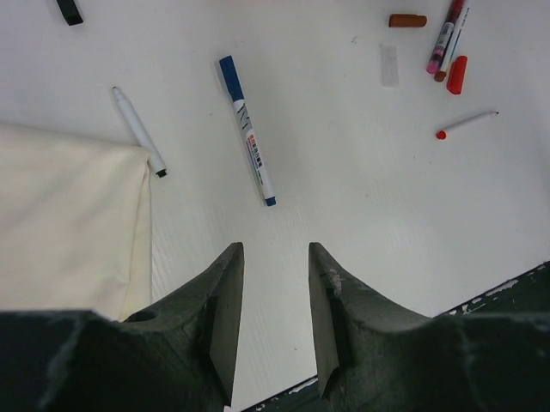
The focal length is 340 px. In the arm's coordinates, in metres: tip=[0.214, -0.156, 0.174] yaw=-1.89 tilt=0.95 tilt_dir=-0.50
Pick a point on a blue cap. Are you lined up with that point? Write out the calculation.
Blue cap: at (226, 63)
Spot straight below the gripper: (233, 235)
Gap right in the picture: about -0.008 m
Gap up in the picture: about 0.152 m
Picture right, in the arm's axes = (cos(yaw), sin(yaw)) = (cos(-1.89), sin(-1.89)) = (-0.314, -0.949)
Picture up, in the arm's axes = (-sin(yaw), cos(yaw)) = (0.949, -0.314)
Move = gap right * picture right + gap up * picture up = -0.008 * (-0.314, -0.949) + 0.152 * (0.949, -0.314) = (0.147, -0.040) m
Goal = tip + move = (0.214, -0.156) + (0.147, -0.040) = (0.361, -0.196) m
Length of the move = sqrt(0.147^2 + (-0.040)^2) = 0.152 m
Lined up (within 0.02 m)? 0.152 >= 0.02, so no
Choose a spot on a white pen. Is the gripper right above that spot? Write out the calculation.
White pen: at (126, 109)
Spot straight below the gripper: (233, 235)
Gap right in the picture: about -0.090 m
Gap up in the picture: about 0.107 m
Picture right, in the arm's axes = (cos(yaw), sin(yaw)) = (cos(-1.89), sin(-1.89)) = (-0.314, -0.949)
Picture up, in the arm's axes = (-sin(yaw), cos(yaw)) = (0.949, -0.314)
Move = gap right * picture right + gap up * picture up = -0.090 * (-0.314, -0.949) + 0.107 * (0.949, -0.314) = (0.130, 0.052) m
Goal = tip + move = (0.214, -0.156) + (0.130, 0.052) = (0.344, -0.104) m
Length of the move = sqrt(0.130^2 + 0.052^2) = 0.140 m
Lined up (within 0.02 m)? 0.140 >= 0.02, so no
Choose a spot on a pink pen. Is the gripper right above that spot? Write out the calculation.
Pink pen: at (448, 29)
Spot straight below the gripper: (233, 235)
Gap right in the picture: about 0.231 m
Gap up in the picture: about 0.220 m
Picture right, in the arm's axes = (cos(yaw), sin(yaw)) = (cos(-1.89), sin(-1.89)) = (-0.314, -0.949)
Picture up, in the arm's axes = (-sin(yaw), cos(yaw)) = (0.949, -0.314)
Move = gap right * picture right + gap up * picture up = 0.231 * (-0.314, -0.949) + 0.220 * (0.949, -0.314) = (0.136, -0.288) m
Goal = tip + move = (0.214, -0.156) + (0.136, -0.288) = (0.350, -0.444) m
Length of the move = sqrt(0.136^2 + (-0.288)^2) = 0.318 m
Lined up (within 0.02 m)? 0.318 >= 0.02, so no
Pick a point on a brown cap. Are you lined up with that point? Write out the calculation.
Brown cap: at (398, 21)
Spot straight below the gripper: (233, 235)
Gap right in the picture: about 0.167 m
Gap up in the picture: about 0.218 m
Picture right, in the arm's axes = (cos(yaw), sin(yaw)) = (cos(-1.89), sin(-1.89)) = (-0.314, -0.949)
Picture up, in the arm's axes = (-sin(yaw), cos(yaw)) = (0.949, -0.314)
Move = gap right * picture right + gap up * picture up = 0.167 * (-0.314, -0.949) + 0.218 * (0.949, -0.314) = (0.154, -0.227) m
Goal = tip + move = (0.214, -0.156) + (0.154, -0.227) = (0.368, -0.383) m
Length of the move = sqrt(0.154^2 + (-0.227)^2) = 0.274 m
Lined up (within 0.02 m)? 0.274 >= 0.02, so no
